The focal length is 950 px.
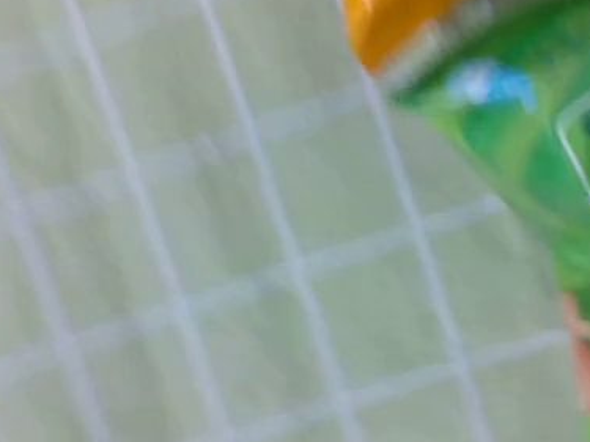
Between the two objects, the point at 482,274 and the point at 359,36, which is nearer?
the point at 359,36

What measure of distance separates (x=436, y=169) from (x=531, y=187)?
2.61 inches

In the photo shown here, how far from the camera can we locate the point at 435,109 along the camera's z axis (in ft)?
0.814

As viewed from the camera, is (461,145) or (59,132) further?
(59,132)

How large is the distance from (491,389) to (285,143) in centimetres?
10.6

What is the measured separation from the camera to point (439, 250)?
31.3 centimetres

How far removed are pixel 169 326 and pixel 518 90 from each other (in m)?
0.146

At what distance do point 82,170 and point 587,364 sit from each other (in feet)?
0.564

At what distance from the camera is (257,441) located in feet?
1.055

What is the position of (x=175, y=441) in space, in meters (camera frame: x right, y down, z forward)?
(-0.041, 0.076, 0.323)

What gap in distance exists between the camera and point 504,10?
306 mm

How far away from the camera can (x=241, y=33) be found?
1.025 feet

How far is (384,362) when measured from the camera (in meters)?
0.317

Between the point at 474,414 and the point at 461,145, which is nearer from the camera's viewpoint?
the point at 461,145

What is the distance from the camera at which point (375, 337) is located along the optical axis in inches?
12.47

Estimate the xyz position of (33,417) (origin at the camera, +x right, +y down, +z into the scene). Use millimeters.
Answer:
(-90, 68, 325)

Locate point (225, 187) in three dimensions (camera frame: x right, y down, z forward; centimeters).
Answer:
(-2.3, -1.1, 31.6)

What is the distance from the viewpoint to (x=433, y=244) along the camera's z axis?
0.313 meters

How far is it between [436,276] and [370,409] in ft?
0.165

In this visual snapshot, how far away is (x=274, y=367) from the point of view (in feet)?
1.047

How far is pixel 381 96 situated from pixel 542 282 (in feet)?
0.262
